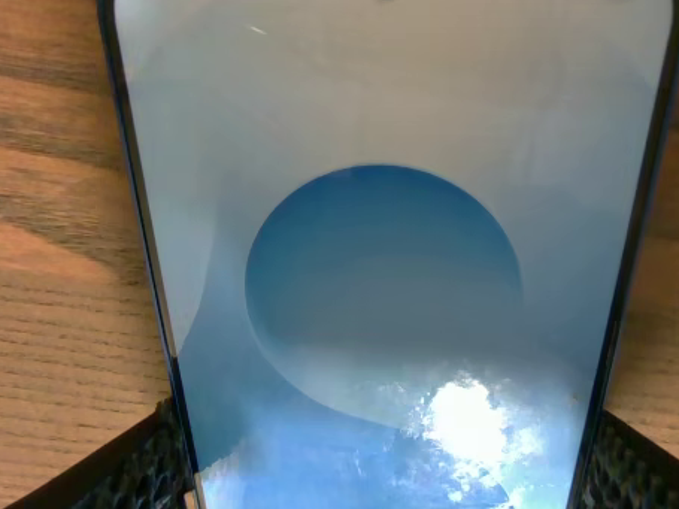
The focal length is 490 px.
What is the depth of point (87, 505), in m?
0.062
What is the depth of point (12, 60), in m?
0.073
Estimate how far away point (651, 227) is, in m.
0.079
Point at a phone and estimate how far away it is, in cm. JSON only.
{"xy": [393, 148], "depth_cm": 6.9}
